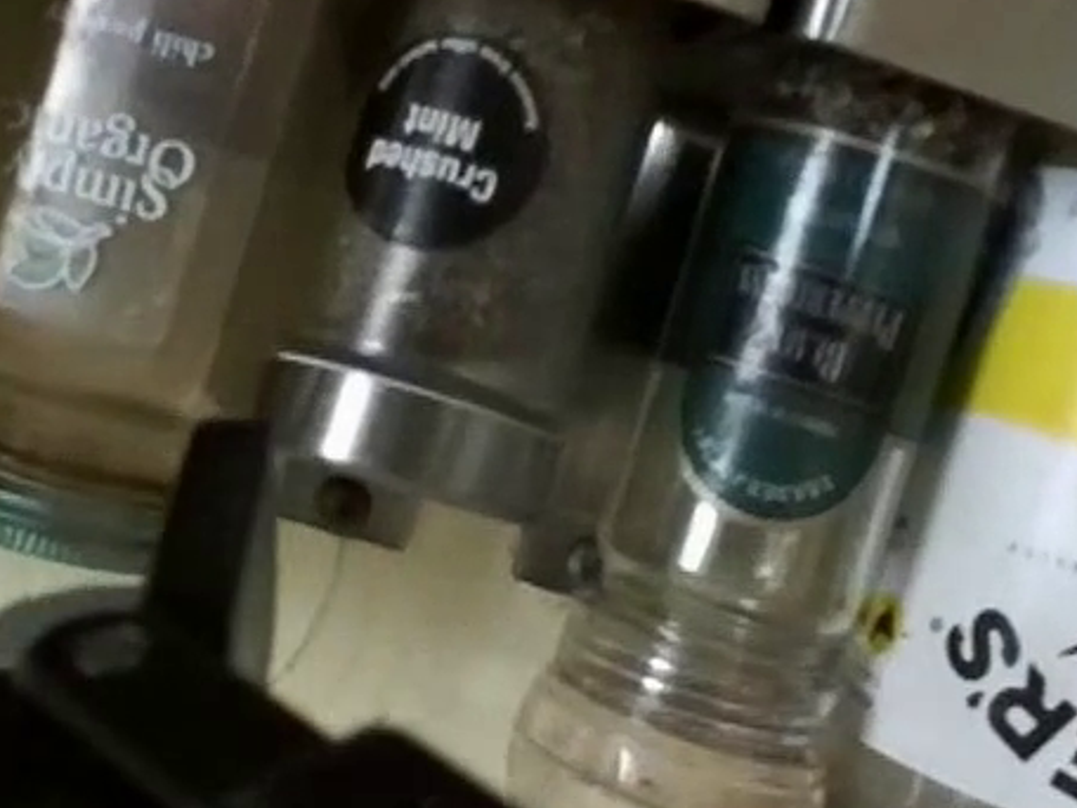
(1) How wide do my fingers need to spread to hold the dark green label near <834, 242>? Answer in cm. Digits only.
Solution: 3.4
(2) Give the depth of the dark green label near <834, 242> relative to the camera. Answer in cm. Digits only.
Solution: 25.5
